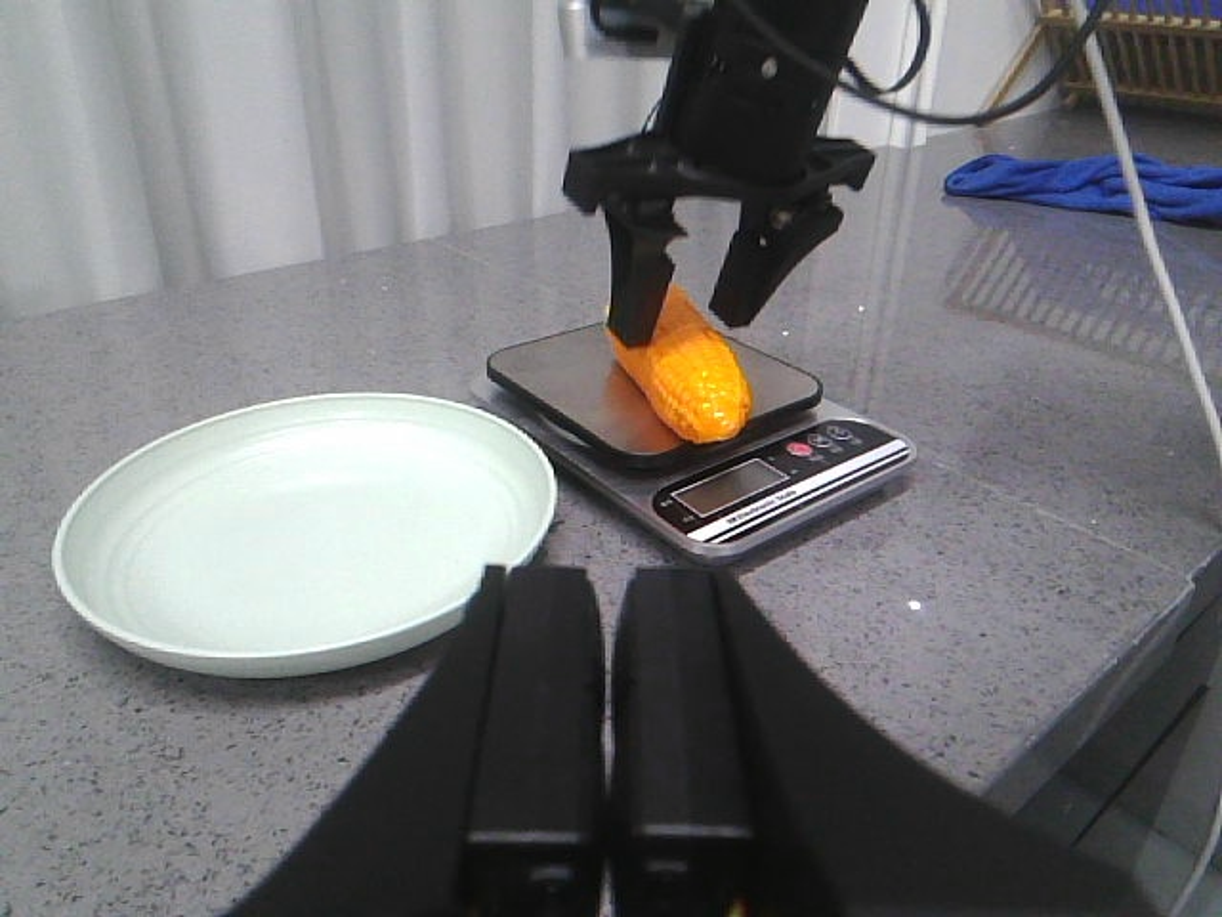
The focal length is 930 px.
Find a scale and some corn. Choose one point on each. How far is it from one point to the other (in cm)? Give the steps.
Scale: at (808, 457), depth ≈ 44.0 cm
Corn: at (694, 383), depth ≈ 41.7 cm
Difference across the image ≈ 6.6 cm
Depth difference = 44.0 − 41.7 = 2.3 cm
Straight-line distance = √(difference across the image² + depth difference²) = √(6.6² + 2.3²) = 7.0 cm
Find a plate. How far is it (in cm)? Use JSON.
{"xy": [298, 535], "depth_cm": 41.1}
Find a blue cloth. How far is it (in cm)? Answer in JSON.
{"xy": [1180, 191], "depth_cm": 88.2}
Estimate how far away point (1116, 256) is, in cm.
78.5
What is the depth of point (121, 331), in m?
0.635
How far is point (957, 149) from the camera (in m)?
1.162
